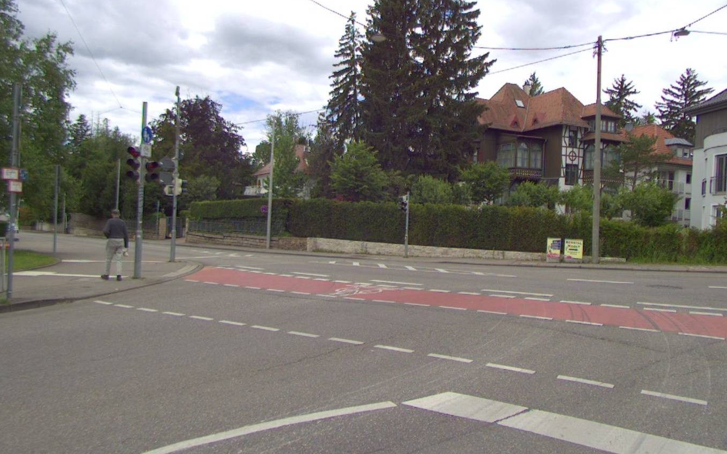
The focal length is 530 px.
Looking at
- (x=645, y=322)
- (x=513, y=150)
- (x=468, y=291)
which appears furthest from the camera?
(x=513, y=150)

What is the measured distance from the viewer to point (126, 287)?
10951 mm

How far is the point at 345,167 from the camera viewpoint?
33962 millimetres

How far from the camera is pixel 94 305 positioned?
8972mm

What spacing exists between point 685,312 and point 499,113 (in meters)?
50.0

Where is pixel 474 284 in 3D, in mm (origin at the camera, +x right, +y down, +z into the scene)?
(2512, 1250, 12023)

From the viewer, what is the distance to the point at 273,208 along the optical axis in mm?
34916

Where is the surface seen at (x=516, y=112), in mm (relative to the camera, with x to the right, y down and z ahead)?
(16678, -11928, 57208)

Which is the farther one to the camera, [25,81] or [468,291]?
[25,81]

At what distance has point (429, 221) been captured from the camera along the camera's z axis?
2923cm

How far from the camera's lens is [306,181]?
64.5 meters

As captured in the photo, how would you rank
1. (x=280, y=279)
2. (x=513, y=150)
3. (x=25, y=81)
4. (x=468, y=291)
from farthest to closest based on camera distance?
1. (x=513, y=150)
2. (x=25, y=81)
3. (x=280, y=279)
4. (x=468, y=291)

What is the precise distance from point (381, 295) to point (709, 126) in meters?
38.1

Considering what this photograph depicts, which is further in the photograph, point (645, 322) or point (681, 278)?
point (681, 278)

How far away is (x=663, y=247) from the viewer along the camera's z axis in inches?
968

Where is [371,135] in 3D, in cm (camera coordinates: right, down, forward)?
(60, -683, 4092)

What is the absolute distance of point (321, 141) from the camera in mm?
59553

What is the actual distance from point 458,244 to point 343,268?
13.2m

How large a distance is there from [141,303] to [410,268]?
8.74m

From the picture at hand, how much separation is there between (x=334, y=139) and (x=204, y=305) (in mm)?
60765

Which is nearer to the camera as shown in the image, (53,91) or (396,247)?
(53,91)

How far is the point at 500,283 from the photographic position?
12.4 metres

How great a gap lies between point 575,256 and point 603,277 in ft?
36.4
